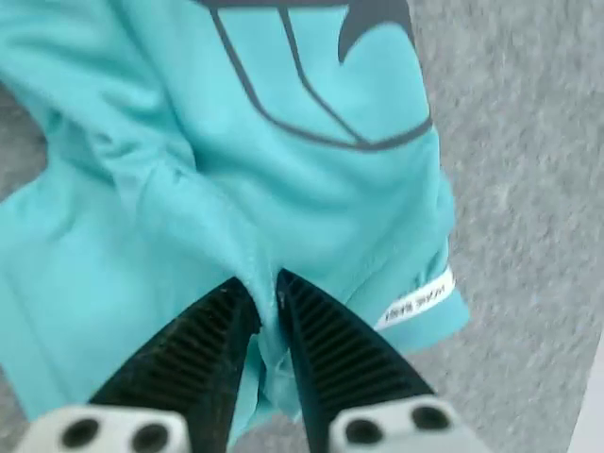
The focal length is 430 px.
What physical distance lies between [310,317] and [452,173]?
11.8 cm

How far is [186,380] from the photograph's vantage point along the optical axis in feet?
0.287

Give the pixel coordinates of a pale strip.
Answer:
(596, 396)

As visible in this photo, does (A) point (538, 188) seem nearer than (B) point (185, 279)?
No

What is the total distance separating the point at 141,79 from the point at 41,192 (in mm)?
49

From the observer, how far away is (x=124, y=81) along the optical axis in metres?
0.123

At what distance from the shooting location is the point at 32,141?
0.141 meters

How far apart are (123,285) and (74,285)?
0.050ft

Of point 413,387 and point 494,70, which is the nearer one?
point 413,387

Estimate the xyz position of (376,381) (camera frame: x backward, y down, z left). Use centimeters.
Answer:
(-8.7, 3.3, -1.6)

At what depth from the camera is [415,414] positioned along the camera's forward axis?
0.077 m

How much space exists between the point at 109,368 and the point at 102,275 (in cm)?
3.1

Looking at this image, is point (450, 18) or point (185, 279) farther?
point (450, 18)

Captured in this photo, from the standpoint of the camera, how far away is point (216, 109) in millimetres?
128

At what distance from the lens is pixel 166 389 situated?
8.4cm

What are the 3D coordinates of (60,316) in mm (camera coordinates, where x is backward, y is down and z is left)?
(-139, 31, 76)

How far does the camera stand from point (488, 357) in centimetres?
26.1

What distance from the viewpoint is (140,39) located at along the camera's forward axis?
0.121 meters
